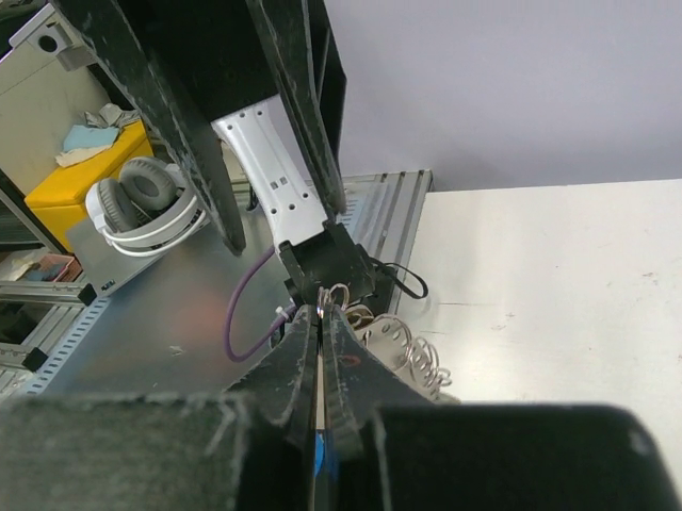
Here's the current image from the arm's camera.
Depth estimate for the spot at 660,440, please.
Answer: roughly 36.6 centimetres
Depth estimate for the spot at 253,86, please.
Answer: roughly 20.1 centimetres
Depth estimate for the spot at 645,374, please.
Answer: roughly 40.5 centimetres
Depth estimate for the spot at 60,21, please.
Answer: roughly 65.1 centimetres
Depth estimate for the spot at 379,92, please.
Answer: roughly 65.5 centimetres
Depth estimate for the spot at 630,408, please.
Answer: roughly 38.9 centimetres
